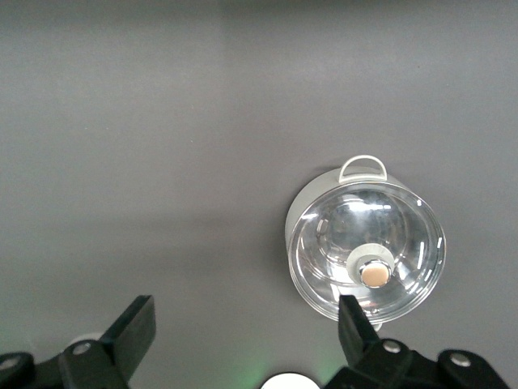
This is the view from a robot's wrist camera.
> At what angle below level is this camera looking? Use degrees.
76°.
